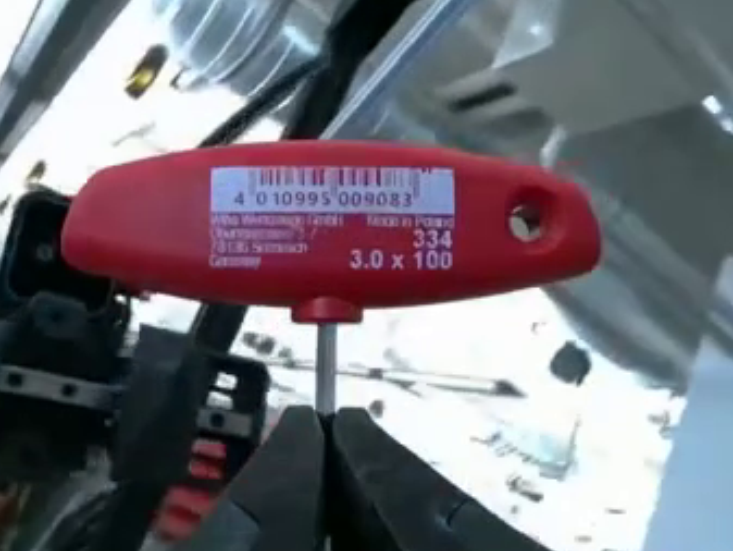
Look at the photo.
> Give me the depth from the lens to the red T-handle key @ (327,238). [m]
0.10 m.
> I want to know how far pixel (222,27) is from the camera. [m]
2.46 m.
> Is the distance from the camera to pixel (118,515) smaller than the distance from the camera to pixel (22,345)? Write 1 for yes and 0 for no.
0
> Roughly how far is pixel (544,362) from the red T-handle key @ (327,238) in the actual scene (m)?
4.15 m.
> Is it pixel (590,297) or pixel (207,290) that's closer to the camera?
Pixel (207,290).
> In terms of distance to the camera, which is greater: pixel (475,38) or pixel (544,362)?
Pixel (544,362).
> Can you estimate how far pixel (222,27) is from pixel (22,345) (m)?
2.42 m.
